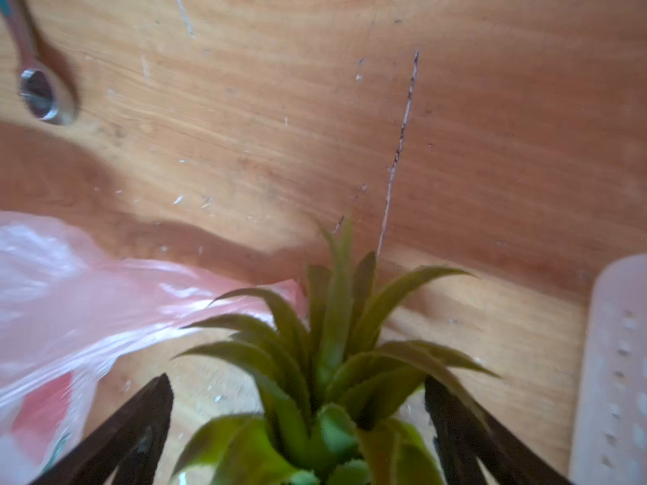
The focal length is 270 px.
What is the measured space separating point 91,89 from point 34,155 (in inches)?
2.62

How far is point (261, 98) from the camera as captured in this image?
0.152 metres

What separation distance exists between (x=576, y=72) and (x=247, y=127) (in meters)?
0.161

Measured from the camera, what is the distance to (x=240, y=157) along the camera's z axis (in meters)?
0.157

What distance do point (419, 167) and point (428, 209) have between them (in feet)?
0.067

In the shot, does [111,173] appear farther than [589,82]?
Yes

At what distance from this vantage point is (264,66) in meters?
0.150

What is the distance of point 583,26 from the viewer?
130 mm

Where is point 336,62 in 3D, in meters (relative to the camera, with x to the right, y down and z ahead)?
(0.007, -0.090, 0.145)

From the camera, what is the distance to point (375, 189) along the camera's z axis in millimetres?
149

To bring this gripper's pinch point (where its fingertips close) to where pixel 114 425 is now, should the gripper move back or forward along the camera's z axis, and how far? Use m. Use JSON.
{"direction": "back", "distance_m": 0.028}

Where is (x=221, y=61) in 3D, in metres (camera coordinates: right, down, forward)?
(-0.060, -0.100, 0.153)

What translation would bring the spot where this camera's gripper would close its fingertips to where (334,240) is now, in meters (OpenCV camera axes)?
(0.013, -0.050, 0.056)

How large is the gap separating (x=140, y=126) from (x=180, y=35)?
0.058 metres

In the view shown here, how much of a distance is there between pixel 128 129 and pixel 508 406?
0.268 meters

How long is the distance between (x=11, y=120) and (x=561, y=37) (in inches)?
13.40

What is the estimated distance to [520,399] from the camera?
0.492ft

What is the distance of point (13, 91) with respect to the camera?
176 millimetres

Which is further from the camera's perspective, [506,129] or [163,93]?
[163,93]

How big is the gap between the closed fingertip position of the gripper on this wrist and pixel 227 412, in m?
0.114

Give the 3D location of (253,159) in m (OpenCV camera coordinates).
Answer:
(-0.042, -0.046, 0.156)

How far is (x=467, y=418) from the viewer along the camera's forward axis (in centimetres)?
8.4

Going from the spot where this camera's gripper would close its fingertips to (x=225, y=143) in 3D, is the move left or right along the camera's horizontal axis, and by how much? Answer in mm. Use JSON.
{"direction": "left", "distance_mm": 52}

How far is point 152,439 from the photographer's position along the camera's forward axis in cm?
8.2
